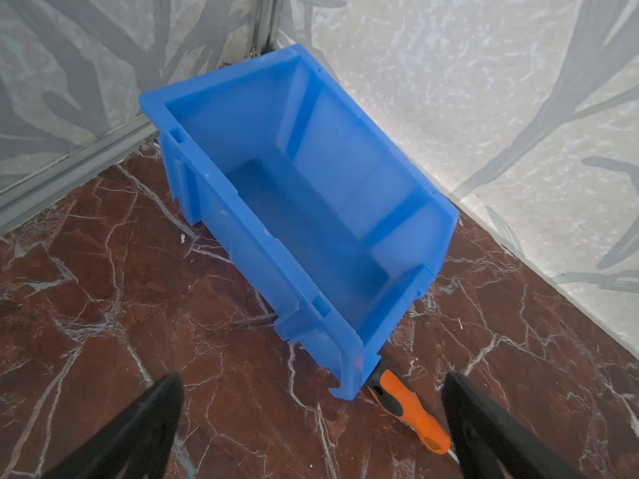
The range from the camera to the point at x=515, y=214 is 41.5 cm.
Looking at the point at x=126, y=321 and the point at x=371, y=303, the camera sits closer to the point at x=126, y=321.
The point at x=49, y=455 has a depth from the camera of 17.4 cm.
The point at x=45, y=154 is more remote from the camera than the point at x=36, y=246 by 5.9 cm.
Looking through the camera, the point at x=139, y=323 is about 21.9 cm away.
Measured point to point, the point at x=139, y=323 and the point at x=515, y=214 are 49.7 cm apart.
